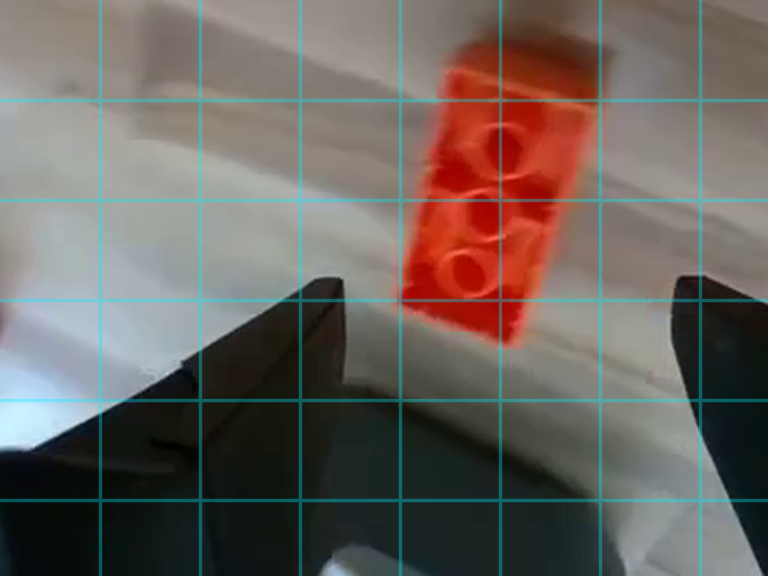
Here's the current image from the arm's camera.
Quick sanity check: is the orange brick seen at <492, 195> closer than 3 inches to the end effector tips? yep
